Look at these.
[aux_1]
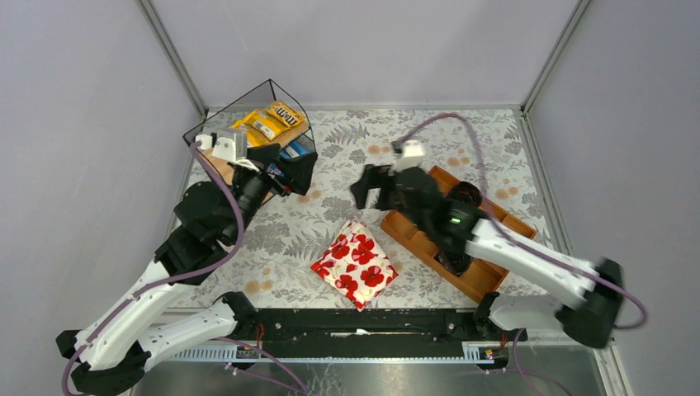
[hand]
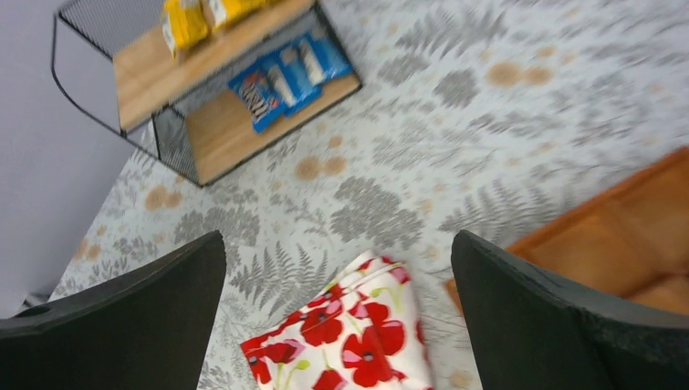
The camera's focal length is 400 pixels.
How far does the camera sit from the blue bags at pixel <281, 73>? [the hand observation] Its depth is about 0.614 meters.
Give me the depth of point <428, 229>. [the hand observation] It's 0.465 meters away.
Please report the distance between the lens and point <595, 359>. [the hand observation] 0.066 meters or so.
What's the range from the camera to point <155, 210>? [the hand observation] Point <155, 210> sits about 0.640 meters away.
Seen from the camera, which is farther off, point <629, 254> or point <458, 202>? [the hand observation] Point <458, 202>, by depth.
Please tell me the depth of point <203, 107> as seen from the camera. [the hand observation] That's 0.675 meters.
